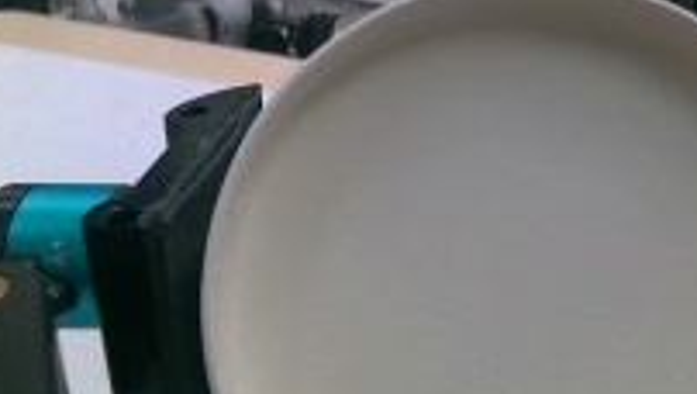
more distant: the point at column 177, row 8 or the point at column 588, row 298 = point at column 177, row 8
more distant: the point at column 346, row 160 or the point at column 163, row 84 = point at column 163, row 84
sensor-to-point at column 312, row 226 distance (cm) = 8.0
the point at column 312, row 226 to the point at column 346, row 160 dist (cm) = 0.8
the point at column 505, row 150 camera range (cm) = 8.0
